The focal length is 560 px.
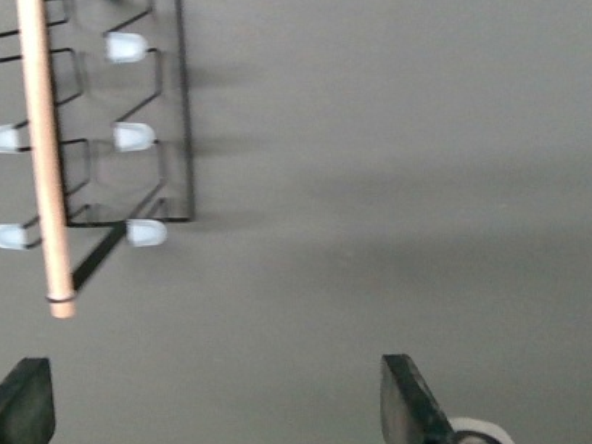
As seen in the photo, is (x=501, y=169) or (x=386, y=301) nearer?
(x=501, y=169)

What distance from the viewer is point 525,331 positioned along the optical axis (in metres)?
0.614

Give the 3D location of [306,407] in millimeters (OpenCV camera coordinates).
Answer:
(11, 203, 640)

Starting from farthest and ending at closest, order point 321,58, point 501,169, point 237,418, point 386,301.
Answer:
point 237,418 > point 386,301 > point 501,169 > point 321,58

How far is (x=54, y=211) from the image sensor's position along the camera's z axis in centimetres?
38.8

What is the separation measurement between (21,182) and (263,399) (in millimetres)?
350

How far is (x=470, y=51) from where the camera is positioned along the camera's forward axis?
1.712ft

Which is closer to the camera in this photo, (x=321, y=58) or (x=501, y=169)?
(x=321, y=58)

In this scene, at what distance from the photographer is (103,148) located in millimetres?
546

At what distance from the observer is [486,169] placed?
0.558 m

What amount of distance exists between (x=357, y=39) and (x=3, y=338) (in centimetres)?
49.4

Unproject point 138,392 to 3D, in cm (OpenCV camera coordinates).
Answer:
(-17.7, 19.0, 63.3)

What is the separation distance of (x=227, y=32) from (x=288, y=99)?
0.278 ft

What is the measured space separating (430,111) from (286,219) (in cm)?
17.5

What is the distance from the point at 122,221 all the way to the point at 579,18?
1.555 feet

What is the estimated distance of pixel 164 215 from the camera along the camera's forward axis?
568 millimetres

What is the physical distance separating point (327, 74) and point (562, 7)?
219mm

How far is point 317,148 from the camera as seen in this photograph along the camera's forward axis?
0.548 meters

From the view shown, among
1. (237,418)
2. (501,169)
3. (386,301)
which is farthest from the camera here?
(237,418)

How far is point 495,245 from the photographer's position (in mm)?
583

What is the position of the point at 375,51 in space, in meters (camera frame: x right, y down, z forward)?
(0.073, -0.159, 0.520)

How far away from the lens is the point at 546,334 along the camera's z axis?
24.23 inches

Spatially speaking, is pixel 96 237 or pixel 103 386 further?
pixel 103 386
